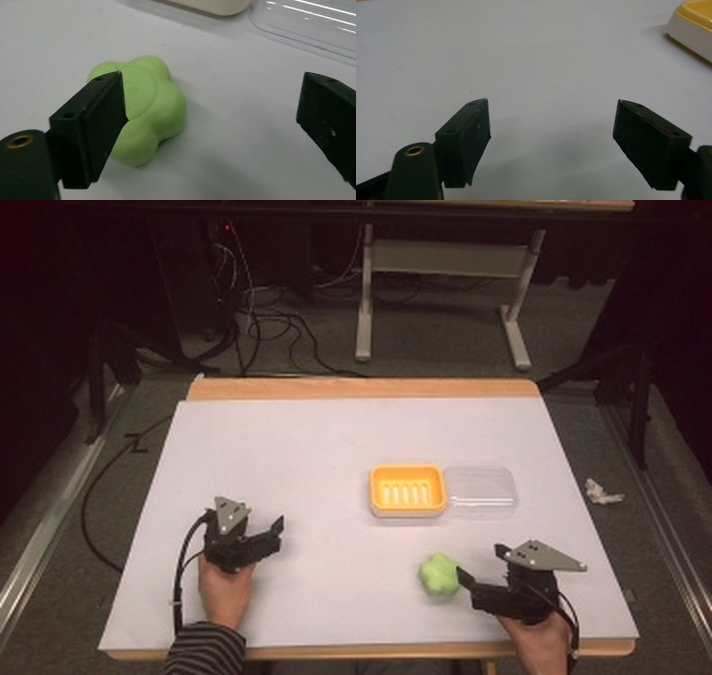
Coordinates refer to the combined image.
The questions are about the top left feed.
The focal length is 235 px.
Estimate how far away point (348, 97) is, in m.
0.072
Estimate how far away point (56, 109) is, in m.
0.167
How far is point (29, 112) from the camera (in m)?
0.167
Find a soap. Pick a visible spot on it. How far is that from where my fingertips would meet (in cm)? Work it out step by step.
Where the fingertips would meet: at (209, 89), depth ≈ 11.2 cm
Soap: at (142, 105), depth ≈ 12.2 cm
Ahead = object depth − fingertip depth = 12.2 − 11.2 = 1.0 cm
Right of the fingertips ≈ -3.4 cm
Down from the fingertips ≈ 0.9 cm
Straight-line distance = √(ahead² + right² + down²) = √(1.0² + (-3.4)² + 0.9²) = 3.7 cm
